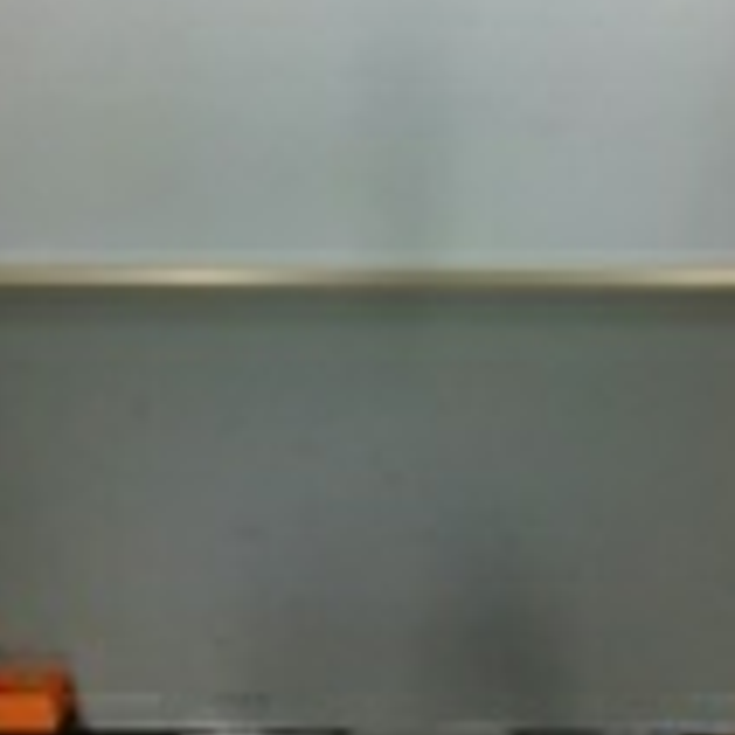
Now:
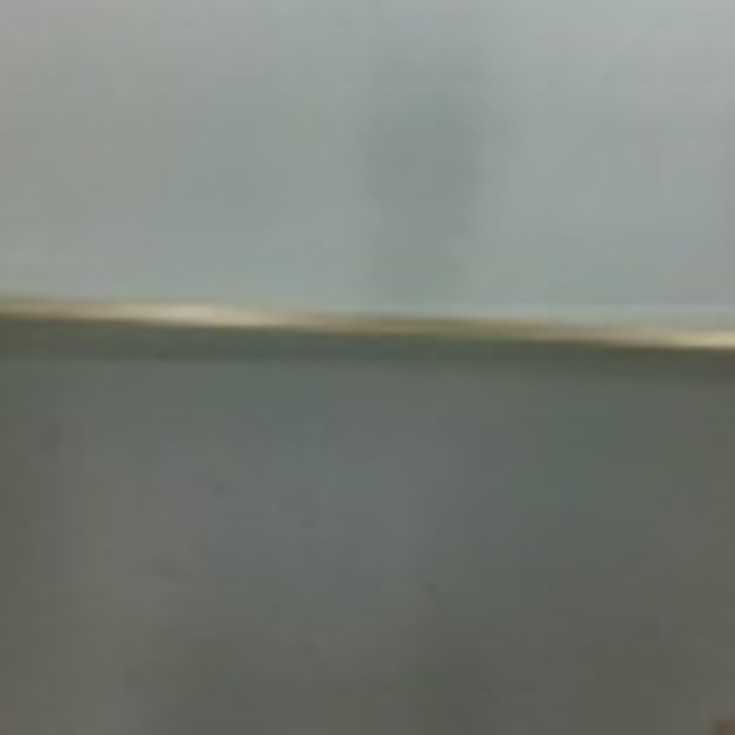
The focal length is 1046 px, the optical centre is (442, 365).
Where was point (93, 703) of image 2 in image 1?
[184, 666]
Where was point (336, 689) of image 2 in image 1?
[417, 642]
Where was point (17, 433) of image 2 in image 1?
[107, 404]
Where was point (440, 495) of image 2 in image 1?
[514, 447]
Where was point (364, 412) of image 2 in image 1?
[439, 369]
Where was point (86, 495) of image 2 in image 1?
[174, 462]
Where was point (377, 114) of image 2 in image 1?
[451, 75]
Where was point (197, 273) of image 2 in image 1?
[281, 239]
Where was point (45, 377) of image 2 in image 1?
[133, 349]
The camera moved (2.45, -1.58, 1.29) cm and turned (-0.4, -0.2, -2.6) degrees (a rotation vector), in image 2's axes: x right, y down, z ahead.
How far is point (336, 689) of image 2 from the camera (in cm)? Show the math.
In image 1: (417, 642)
Lens distortion: small
Without the rotation = (417, 642) rotated by (0.4, 0.2, 2.6) degrees = (408, 633)
Shift in x = 408 − 336 = 72 px
Pixels from centre = 408 − 442 = -34 px
Depth = (focal length × move right − pixels from centre × move ahead) / shift = (1046 × 2.45 − (-34) × 1.29) / 72 = (2562.7 − (-43.86)) / 72 = 2606.56 / 72 = 36.2 cm
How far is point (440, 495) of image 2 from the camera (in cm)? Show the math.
In image 1: (514, 447)
Lens distortion: small
Without the rotation = (514, 447) rotated by (0.4, 0.2, 2.6) degrees = (514, 443)
Shift in x = 514 − 440 = 74 px
Pixels from centre = 514 − 442 = 72 px
Depth = (focal length × move right − pixels from centre × move ahead) / shift = (1046 × 2.45 − 72 × 1.29) / 74 = (2562.7 − 92.88) / 74 = 2469.82 / 74 = 33.4 cm
